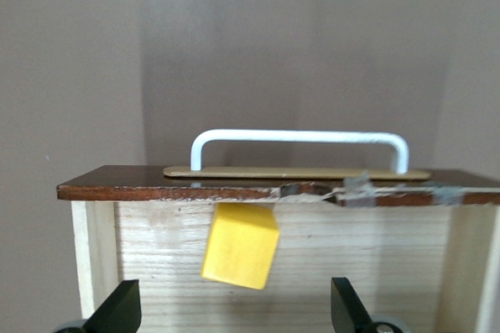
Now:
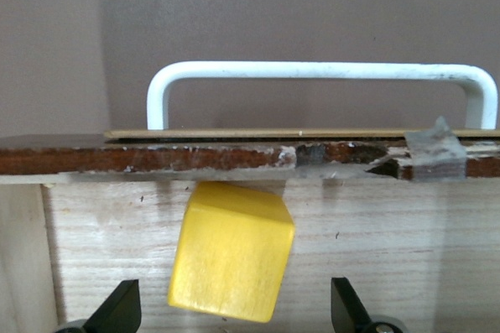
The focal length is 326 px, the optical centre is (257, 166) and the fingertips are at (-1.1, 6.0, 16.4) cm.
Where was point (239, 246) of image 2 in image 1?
[245, 242]
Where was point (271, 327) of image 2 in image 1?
[263, 298]
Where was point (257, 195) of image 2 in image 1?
[256, 210]
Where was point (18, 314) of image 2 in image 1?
[104, 282]
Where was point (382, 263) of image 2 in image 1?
[340, 256]
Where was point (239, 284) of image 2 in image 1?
[244, 265]
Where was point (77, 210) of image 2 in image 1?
[136, 216]
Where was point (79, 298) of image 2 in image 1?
[134, 275]
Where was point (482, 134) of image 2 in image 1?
[395, 178]
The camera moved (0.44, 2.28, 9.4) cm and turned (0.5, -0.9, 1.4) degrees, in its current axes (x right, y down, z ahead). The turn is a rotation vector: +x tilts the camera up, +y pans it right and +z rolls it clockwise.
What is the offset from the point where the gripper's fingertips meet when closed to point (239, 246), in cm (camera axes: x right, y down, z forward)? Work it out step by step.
In image 1: (245, 242)
Lens distortion: small
With the camera's turn undone = (245, 242) rotated by (-0.5, 0.9, -1.4) degrees = (252, 245)
Parallax in x = 252 − 239 = 13 px
Pixels from centre = 252 − 257 = -5 px
Depth = (focal length × move right − pixels from centre × move ahead) / parallax = (326 × 0.44 − (-5) × 9.4) / 13 = (143.44 − (-47)) / 13 = 190.44 / 13 = 14.6 cm
Right of the camera = (x − centre x) × depth / focal length = (239 − 257) × 14.6 / 326 = -0.8 cm
Down from the camera = (y − centre y) × depth / focal length = (246 − 166) × 14.6 / 326 = 3.6 cm
Offset = (right, down, depth) − fingertips = (-0.8, 3.6, 14.6) − (-1.1, 6.0, 16.4) = (0.3, -2.4, -1.8) cm
If I closed now, would that point be between the fingertips? no
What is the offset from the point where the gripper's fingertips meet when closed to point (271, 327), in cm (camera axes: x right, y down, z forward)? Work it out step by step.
In image 1: (263, 298)
Lens distortion: small
With the camera's turn undone = (263, 298) rotated by (-0.5, 0.9, -1.4) degrees = (271, 301)
Parallax in y = 301 − 327 = -26 px
Pixels from centre = 301 − 166 = 135 px
Depth = (focal length × move down − pixels from centre × move ahead) / parallax = (326 × 2.28 − 135 × 9.4) / (-26) = (743.28 − 1269) / (-26) = -525.72 / (-26) = 20.2 cm
Right of the camera = (x − centre x) × depth / focal length = (271 − 257) × 20.2 / 326 = 0.9 cm
Down from the camera = (y − centre y) × depth / focal length = (327 − 166) × 20.2 / 326 = 10.0 cm
Offset = (right, down, depth) − fingertips = (0.9, 10.0, 20.2) − (-1.1, 6.0, 16.4) = (2.0, 4.0, 3.8) cm
If I closed now, would that point be between the fingertips? no
